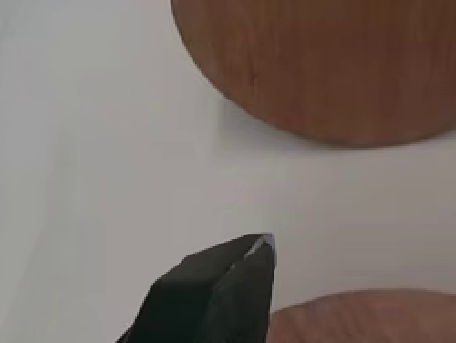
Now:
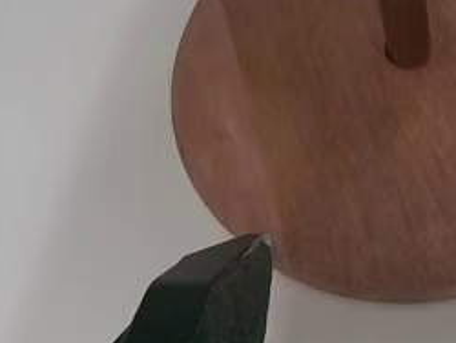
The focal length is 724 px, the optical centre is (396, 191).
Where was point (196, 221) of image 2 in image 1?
out of view
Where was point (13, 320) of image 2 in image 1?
out of view
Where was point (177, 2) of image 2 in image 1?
out of view
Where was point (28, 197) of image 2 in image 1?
out of view
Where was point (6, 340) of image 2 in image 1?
out of view
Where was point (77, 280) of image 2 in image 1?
out of view
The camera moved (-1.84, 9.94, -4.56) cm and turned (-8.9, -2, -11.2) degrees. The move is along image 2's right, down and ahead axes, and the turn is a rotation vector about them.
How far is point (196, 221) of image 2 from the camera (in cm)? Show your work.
Match in image 1: out of view, so can't triangulate
Estimated depth ≈ 19.9 cm
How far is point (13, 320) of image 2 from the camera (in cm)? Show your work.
Match in image 1: out of view, so can't triangulate
Estimated depth ≈ 19.7 cm
